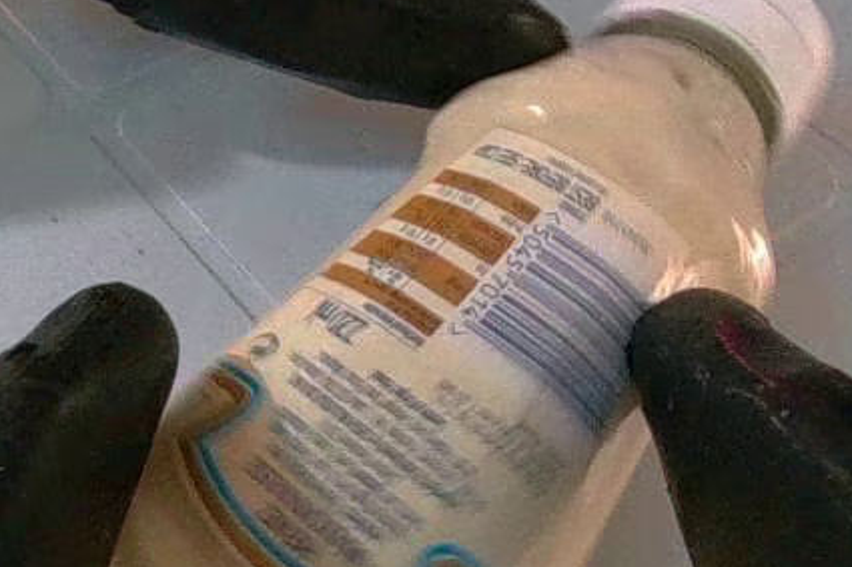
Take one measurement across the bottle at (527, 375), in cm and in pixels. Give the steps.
Real size ≈ 5.1 cm
Edge pixels: (331, 256), (644, 447)
Apparent size = √((644 - 331)² + (447 - 256)²) = 367 px
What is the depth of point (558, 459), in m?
0.09
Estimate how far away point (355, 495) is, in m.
0.09
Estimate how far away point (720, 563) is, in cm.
7.7
